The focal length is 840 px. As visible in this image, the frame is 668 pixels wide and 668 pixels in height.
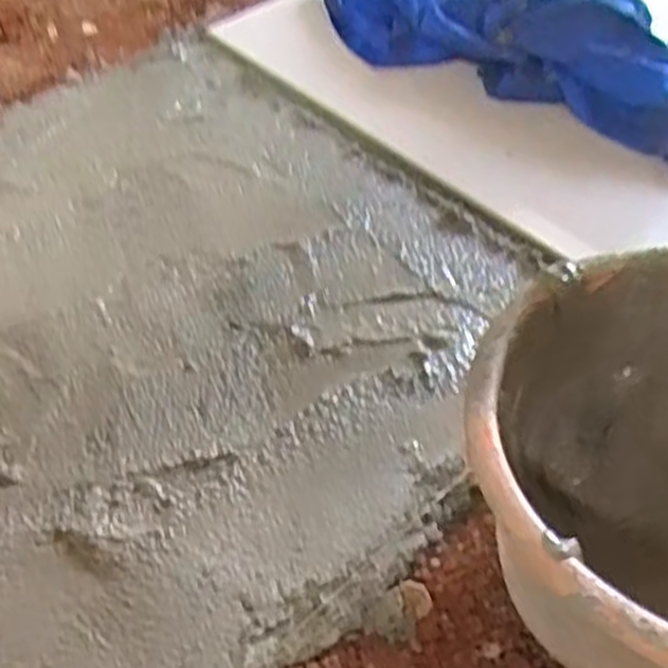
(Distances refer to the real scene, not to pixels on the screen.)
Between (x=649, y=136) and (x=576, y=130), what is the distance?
0.076m

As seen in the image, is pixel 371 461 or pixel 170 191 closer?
pixel 371 461

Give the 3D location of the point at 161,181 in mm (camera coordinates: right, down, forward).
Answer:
(-167, -147, 801)

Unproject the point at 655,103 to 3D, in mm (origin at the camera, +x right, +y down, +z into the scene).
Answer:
(334, -240, 888)

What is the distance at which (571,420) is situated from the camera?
596 mm

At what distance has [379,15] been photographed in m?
0.966

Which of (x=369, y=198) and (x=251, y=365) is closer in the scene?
(x=251, y=365)

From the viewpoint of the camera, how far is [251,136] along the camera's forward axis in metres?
0.852

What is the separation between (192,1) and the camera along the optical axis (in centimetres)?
108.0

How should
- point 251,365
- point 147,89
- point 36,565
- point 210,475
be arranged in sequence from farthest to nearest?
1. point 147,89
2. point 251,365
3. point 210,475
4. point 36,565

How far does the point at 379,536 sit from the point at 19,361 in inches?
12.48

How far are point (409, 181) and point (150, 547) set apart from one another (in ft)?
1.477

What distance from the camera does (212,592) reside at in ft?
1.798

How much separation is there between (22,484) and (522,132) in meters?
0.640

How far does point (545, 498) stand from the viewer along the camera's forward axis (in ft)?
1.946

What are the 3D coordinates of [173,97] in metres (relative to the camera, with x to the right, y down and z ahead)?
(-0.171, -0.251, 0.882)

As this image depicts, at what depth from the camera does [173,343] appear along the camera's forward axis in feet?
2.270

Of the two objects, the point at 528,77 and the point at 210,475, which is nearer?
the point at 210,475

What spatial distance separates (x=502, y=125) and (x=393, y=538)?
1.750 ft

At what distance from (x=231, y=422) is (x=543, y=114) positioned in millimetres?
523

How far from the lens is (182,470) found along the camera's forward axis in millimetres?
606

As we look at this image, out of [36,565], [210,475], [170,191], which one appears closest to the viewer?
[36,565]

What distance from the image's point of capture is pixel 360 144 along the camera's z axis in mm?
868
